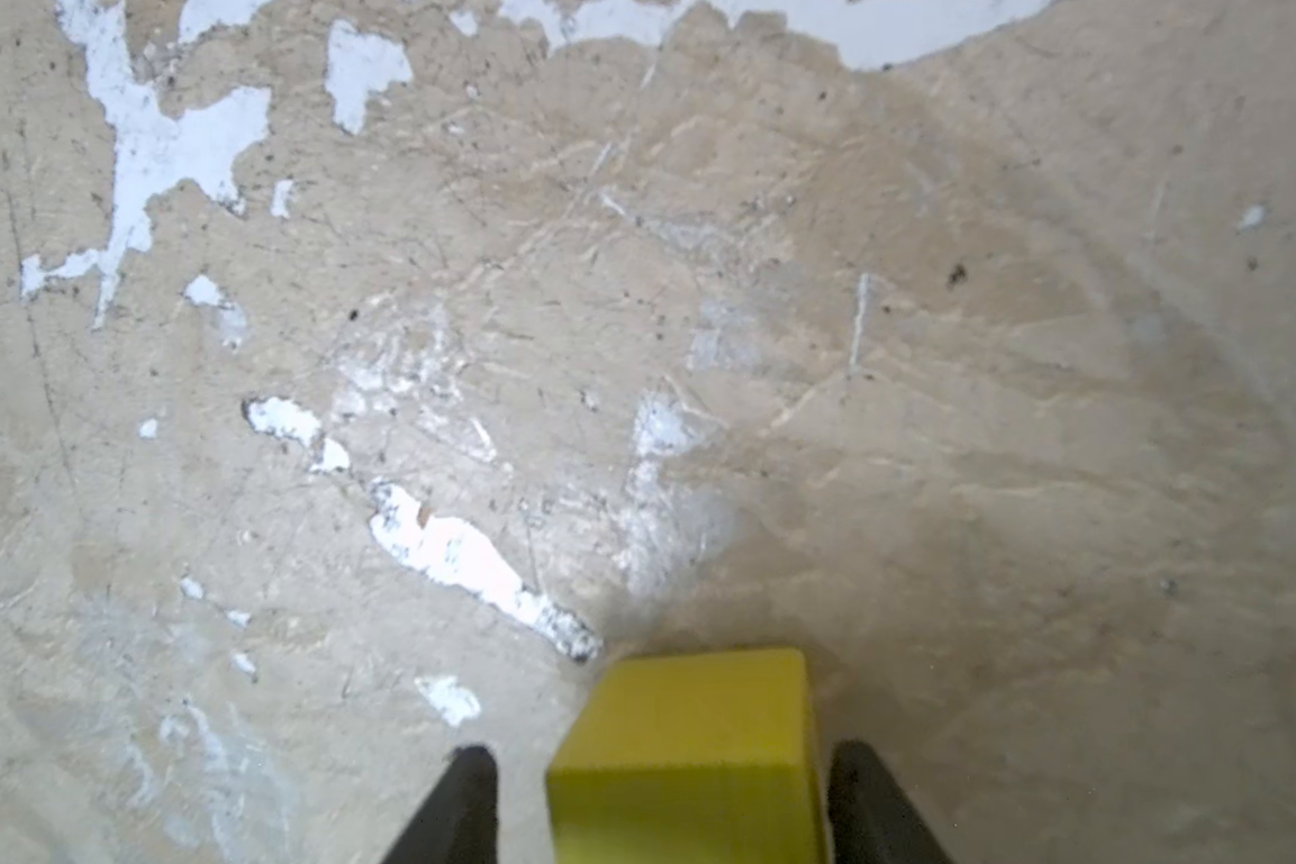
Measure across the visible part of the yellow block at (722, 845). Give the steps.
Real size ~ 2.8 cm
Endpoints: (557, 861), (823, 836)
Size in the image = sqrt((823 - 557)**2 + (861 - 836)**2) = 267 px
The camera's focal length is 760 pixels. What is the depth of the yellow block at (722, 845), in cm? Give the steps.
Depth = focal length * real size / size in the image = 760 * 2.8 / 267 = 8.0 cm
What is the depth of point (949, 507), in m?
0.106
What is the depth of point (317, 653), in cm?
12.7
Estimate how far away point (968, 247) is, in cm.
10.6
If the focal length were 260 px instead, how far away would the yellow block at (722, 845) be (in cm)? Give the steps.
Depth = focal length * real size / size in the image = 260 * 2.8 / 267 = 2.7 cm
